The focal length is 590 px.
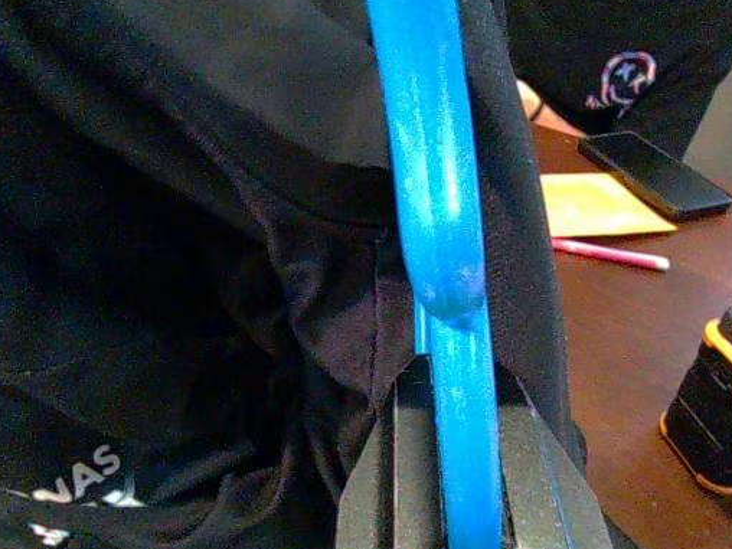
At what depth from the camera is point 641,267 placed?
1.644 ft

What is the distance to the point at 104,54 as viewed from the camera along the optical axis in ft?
0.37

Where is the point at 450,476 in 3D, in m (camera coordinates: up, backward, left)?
(-0.022, -0.062, -0.009)

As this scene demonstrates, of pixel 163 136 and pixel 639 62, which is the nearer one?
pixel 163 136

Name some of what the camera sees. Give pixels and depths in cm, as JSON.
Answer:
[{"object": "pink pen", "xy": [613, 251], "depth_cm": 50.7}, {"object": "blue bar", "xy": [440, 237], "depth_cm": 5.9}, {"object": "dark phone", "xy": [653, 175], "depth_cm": 62.1}, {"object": "yellow notepad", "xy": [598, 208], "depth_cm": 56.7}]

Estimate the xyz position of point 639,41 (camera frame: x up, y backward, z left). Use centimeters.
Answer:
(31.7, -76.8, -37.1)

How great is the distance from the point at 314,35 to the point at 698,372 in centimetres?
30.4

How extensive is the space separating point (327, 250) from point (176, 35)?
0.05 meters

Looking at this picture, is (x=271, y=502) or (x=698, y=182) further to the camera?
(x=698, y=182)

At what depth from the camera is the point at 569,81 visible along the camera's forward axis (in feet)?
2.76

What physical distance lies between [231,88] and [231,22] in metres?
0.01

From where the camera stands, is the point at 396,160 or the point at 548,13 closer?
the point at 396,160

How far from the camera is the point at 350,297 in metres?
0.13

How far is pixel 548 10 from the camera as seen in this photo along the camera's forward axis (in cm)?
79.6

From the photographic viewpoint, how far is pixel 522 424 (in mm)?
78

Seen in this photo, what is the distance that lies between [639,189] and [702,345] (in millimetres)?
330

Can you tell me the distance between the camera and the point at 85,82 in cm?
11.9

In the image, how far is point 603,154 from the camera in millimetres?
661
